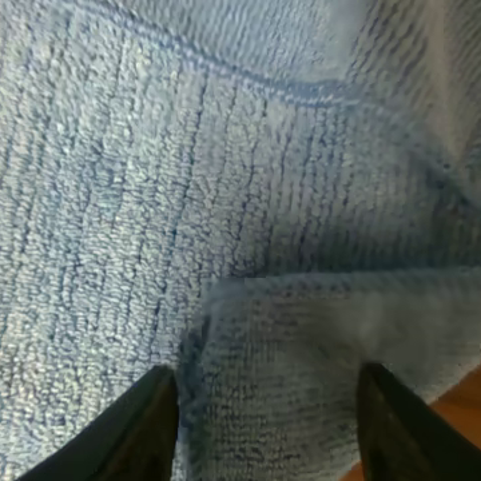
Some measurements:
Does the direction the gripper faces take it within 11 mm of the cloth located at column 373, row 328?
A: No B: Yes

A

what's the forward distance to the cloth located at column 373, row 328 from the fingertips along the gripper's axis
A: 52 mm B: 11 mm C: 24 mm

B

